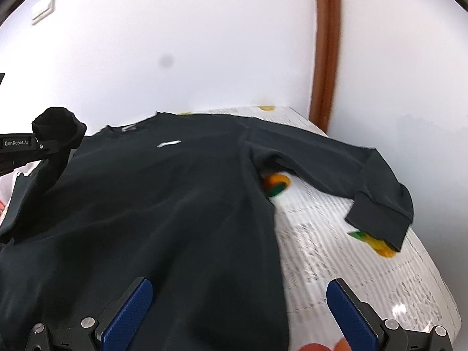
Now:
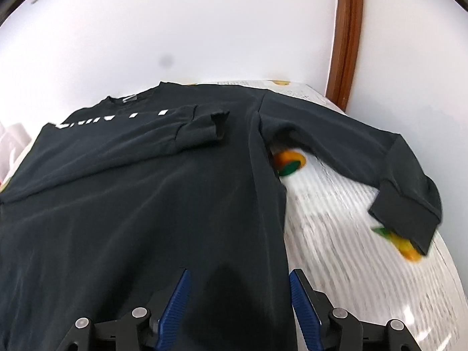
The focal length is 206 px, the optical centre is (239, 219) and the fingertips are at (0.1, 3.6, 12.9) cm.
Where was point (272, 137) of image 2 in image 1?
[261, 164]
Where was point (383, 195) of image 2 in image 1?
[358, 205]
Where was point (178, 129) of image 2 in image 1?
[177, 159]
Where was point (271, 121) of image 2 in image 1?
[260, 150]
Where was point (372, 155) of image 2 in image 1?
[348, 171]
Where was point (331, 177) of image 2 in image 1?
[312, 194]
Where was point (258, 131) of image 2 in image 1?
[249, 159]
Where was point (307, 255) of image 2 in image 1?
[294, 257]
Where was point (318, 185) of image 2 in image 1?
[301, 201]
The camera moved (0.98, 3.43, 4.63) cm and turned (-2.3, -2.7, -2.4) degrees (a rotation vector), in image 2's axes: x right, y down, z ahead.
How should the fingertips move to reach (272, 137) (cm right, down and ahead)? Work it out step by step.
Same point in image 1: (261, 164)
Lens distortion: too large to triangulate
Estimated depth ≈ 24.2 cm
Right of the camera ≈ 4.1 cm
Down from the camera ≈ -10.3 cm
Offset = (right, down, depth) − fingertips = (4.1, -10.3, 24.2) − (0.1, 3.6, 12.9) = (4.0, -13.9, 11.3) cm
Between the fingers? no
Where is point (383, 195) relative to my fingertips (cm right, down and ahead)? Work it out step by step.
Same point in image 1: (358, 205)
Lens distortion: too large to triangulate
Estimated depth ≈ 19.5 cm
Right of the camera ≈ 16.7 cm
Down from the camera ≈ -2.8 cm
Offset = (right, down, depth) − fingertips = (16.7, -2.8, 19.5) − (0.1, 3.6, 12.9) = (16.6, -6.4, 6.6) cm
Between the fingers? no
